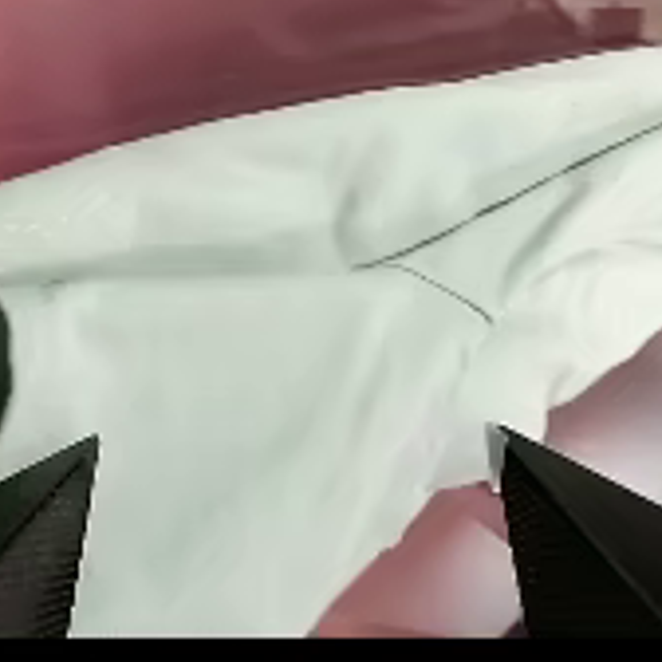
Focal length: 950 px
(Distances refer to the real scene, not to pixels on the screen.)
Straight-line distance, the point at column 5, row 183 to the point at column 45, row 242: 1.6 centimeters.
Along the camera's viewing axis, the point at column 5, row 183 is 21.0 centimeters out.
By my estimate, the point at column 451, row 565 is 42.1 centimeters from the camera.
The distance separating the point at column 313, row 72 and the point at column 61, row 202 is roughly 10.3 centimeters.
